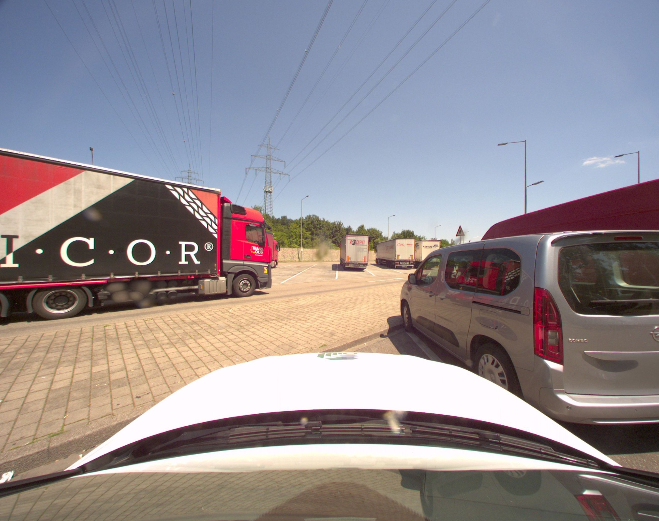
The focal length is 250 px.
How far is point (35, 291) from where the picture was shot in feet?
19.6

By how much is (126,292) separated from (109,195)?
274 cm

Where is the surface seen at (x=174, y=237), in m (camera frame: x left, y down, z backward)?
(5.17, -0.67, -8.00)

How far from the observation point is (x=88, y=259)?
6608mm

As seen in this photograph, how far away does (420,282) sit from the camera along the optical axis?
15.6ft

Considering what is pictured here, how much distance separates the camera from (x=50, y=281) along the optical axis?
612 centimetres

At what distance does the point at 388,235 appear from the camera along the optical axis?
225 ft

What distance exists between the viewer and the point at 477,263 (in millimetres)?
2876

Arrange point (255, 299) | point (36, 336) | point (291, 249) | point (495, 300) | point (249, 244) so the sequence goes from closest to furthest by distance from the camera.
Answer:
point (495, 300) → point (36, 336) → point (255, 299) → point (249, 244) → point (291, 249)

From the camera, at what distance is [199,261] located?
28.3ft

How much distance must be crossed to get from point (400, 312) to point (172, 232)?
7.45 metres

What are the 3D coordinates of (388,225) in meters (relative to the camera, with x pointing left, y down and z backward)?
(-15.32, -9.24, -68.88)

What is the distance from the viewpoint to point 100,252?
22.2 feet

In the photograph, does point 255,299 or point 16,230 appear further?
point 255,299

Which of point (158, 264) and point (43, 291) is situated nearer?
point (43, 291)

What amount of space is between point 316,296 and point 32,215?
7639 millimetres

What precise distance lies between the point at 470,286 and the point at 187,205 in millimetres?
8719

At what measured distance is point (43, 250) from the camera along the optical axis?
5.99 m

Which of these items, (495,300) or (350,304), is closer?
(495,300)

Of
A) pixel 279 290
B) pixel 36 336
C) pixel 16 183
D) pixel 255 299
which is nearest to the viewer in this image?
pixel 36 336

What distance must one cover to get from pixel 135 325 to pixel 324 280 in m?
13.1

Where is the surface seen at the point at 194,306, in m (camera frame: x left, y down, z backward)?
(4.39, 1.48, -7.77)

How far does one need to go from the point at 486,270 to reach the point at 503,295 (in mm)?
695
